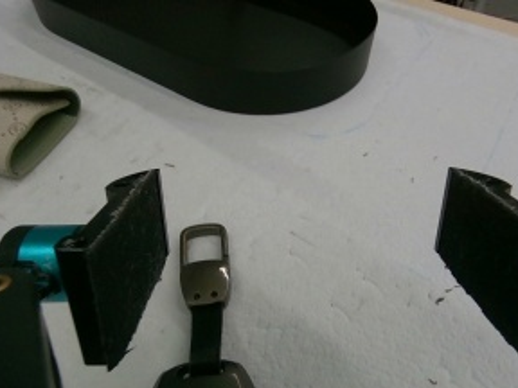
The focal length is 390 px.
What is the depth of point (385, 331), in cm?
15.0
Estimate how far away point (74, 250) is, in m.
0.070
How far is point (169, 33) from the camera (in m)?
0.299
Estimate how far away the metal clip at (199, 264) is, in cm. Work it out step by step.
Actual span ≈ 2.0 cm
Endpoints: (180, 264), (229, 264)
Span in pixels = 229 − 180 = 49 px
Distance from the camera = focal length × actual span ÷ span in pixels = 390 × 2.0 ÷ 49 = 15.9 cm
